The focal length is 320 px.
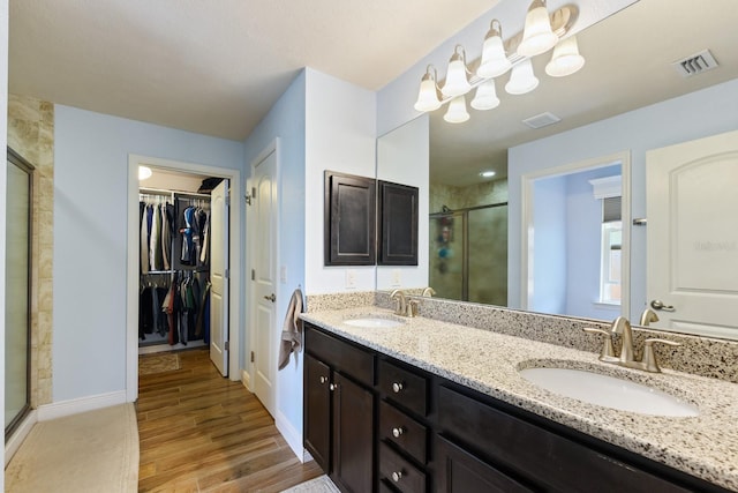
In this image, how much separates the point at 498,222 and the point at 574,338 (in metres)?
0.62

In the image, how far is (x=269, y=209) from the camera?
246cm

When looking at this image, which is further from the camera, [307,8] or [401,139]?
[401,139]

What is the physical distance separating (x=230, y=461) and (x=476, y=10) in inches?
108

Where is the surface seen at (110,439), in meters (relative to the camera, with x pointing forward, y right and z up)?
(2.09, -1.68, -1.25)

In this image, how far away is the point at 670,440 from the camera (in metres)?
0.58

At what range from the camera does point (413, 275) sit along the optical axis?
2.03 meters

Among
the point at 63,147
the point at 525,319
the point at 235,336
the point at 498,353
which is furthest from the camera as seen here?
the point at 235,336

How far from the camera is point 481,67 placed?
1470 millimetres

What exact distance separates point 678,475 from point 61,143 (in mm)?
3632

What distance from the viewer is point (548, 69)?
1.34 m

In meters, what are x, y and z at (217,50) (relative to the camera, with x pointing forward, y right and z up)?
(1.77, -0.84, 1.08)

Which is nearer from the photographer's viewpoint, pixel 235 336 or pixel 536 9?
pixel 536 9

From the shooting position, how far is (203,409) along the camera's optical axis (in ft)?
8.27

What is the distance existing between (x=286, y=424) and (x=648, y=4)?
2.70 meters

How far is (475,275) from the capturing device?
167 cm

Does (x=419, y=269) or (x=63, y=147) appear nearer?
(x=419, y=269)

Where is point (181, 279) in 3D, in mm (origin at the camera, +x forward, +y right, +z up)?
(4121, -2398, -428)

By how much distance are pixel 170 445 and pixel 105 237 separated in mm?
1676

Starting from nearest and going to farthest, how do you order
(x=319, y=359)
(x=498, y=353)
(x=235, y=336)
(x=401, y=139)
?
1. (x=498, y=353)
2. (x=319, y=359)
3. (x=401, y=139)
4. (x=235, y=336)

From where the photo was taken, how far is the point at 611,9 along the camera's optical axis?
1.15 m

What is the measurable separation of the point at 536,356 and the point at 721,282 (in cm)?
56

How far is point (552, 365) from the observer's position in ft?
3.52
